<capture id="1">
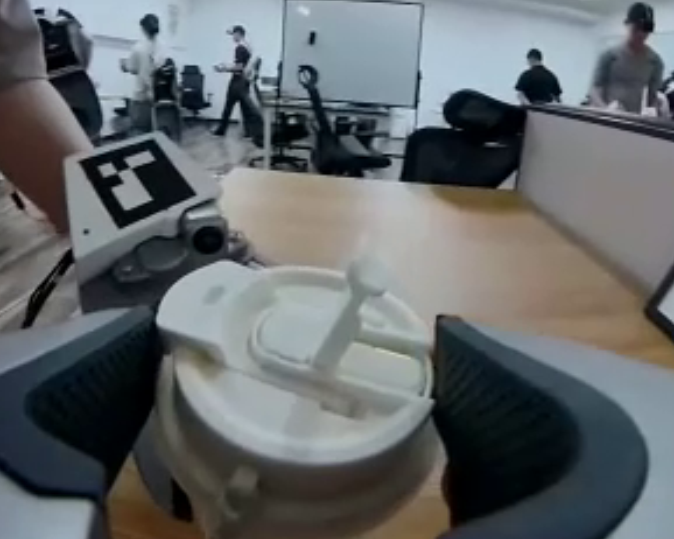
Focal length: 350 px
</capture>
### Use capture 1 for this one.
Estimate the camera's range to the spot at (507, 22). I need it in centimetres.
The depth at the spot at (507, 22) is 454.9 cm.

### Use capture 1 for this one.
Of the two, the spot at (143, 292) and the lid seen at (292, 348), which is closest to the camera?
For the spot at (143, 292) versus the lid seen at (292, 348), closer to the camera is the lid seen at (292, 348).

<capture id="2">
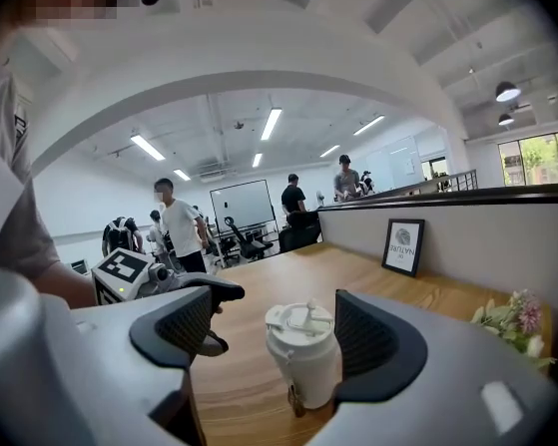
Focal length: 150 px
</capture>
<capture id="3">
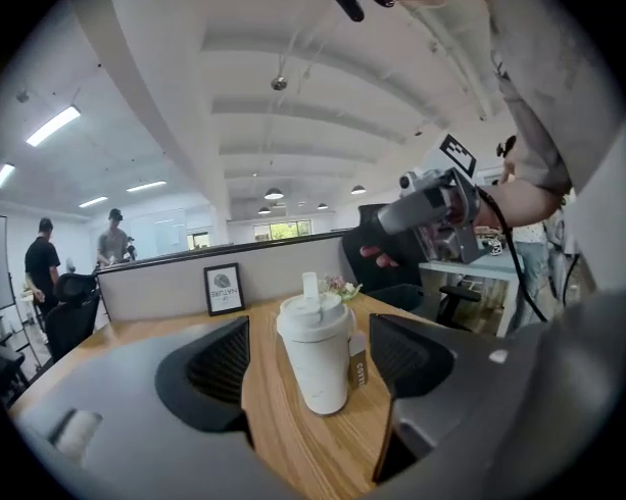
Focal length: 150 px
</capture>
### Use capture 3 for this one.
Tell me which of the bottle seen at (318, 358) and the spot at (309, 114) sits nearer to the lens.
From the camera's viewpoint, the closer of the bottle seen at (318, 358) and the spot at (309, 114) is the bottle seen at (318, 358).

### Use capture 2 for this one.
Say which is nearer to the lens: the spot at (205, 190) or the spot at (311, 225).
Comparing how far the spot at (205, 190) and the spot at (311, 225) are from the camera, the nearer is the spot at (311, 225).

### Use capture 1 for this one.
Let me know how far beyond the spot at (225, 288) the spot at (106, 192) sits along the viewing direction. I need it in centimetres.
Seen from the camera, the spot at (106, 192) lies further off than the spot at (225, 288) by about 5.4 cm.

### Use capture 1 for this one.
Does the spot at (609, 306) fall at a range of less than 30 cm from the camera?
no

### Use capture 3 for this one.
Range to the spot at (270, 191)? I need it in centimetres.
Looking through the camera, the spot at (270, 191) is about 401.1 cm away.

